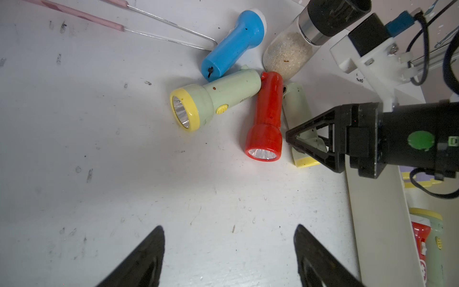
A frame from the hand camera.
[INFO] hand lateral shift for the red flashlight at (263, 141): 41 mm to the right
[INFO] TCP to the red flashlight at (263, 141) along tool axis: 105 mm
